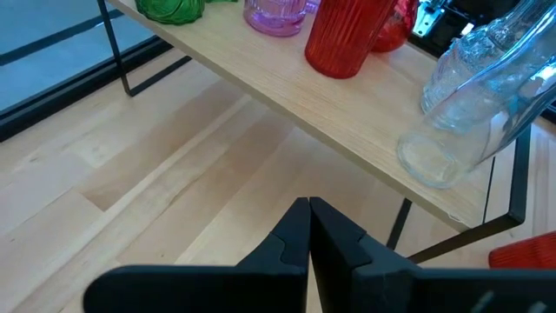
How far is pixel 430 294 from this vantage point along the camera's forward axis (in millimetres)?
35

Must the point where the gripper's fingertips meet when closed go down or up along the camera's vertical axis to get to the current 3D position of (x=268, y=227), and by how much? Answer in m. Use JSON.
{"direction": "down", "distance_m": 0.061}

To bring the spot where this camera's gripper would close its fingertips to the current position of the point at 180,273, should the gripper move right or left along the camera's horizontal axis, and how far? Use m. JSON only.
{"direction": "left", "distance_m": 0.022}

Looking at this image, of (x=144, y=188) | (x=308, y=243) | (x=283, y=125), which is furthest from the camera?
(x=283, y=125)

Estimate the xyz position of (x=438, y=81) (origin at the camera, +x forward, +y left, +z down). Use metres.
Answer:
(0.254, -0.144, -0.071)

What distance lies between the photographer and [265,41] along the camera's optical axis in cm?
27.9

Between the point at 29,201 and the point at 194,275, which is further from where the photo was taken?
the point at 29,201

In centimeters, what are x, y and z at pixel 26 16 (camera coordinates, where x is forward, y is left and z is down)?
(155.5, 141.5, -79.7)

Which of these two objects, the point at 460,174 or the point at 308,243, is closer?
the point at 308,243

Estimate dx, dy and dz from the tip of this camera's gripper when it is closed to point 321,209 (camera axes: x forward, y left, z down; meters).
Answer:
(-0.018, -0.003, -0.003)

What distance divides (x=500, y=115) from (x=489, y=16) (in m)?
0.501

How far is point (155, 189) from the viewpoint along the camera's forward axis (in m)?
0.326

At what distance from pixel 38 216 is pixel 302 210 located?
1.048 ft

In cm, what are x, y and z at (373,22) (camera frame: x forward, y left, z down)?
(23.2, -7.7, -11.4)

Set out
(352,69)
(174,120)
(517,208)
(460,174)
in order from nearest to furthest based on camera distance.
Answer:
(517,208), (460,174), (352,69), (174,120)

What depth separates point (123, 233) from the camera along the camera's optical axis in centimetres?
29.2

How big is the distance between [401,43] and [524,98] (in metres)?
0.168

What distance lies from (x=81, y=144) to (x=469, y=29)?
0.715 metres

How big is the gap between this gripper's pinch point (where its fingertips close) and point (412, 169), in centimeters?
15.2

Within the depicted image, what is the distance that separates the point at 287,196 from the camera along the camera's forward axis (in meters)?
0.359

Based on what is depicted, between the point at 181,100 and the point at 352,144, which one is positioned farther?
the point at 181,100

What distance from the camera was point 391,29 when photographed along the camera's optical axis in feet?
0.944

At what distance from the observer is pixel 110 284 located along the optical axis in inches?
1.38

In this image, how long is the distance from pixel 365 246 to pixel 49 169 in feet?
1.208

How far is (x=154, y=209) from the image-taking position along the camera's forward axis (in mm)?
313

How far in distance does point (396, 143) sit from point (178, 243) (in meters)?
0.240

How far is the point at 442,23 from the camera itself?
602 mm
